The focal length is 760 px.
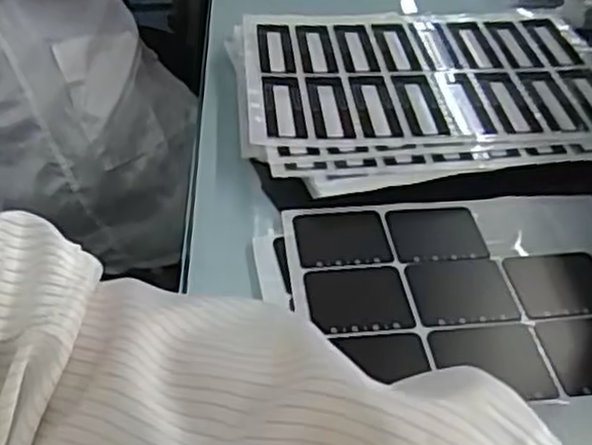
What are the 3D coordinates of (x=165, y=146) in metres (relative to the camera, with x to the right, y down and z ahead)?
(-0.151, -0.088, 0.886)

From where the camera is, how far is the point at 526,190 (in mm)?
497

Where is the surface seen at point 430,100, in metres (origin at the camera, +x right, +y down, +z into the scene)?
(0.098, -0.089, 0.551)

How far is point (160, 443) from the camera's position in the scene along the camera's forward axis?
0.27 m

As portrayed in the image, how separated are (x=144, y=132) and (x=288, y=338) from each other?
63.6 centimetres

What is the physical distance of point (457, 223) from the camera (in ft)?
1.61

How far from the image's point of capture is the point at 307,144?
50.0 cm

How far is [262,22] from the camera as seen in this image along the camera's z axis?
647 mm

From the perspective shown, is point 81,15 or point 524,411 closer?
point 524,411

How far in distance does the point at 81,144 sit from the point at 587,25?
554 millimetres

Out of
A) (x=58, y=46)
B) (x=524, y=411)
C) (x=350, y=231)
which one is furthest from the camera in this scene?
(x=58, y=46)

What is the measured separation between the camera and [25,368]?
0.31 meters

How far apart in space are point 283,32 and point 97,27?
16.50 inches

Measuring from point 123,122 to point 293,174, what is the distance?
1.500 feet

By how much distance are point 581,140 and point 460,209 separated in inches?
4.02

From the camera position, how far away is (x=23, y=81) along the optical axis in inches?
33.88

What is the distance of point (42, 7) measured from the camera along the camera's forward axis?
877 millimetres

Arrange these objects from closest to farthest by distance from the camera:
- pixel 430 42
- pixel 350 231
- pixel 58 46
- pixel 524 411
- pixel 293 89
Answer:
pixel 524 411, pixel 350 231, pixel 293 89, pixel 430 42, pixel 58 46

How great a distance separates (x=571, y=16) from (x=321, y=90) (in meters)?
0.28

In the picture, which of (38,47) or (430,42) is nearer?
(430,42)

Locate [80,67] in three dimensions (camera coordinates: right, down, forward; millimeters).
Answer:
(-248, -178, 880)

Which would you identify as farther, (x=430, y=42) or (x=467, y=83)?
(x=430, y=42)

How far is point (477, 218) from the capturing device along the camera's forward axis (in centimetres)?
49.0
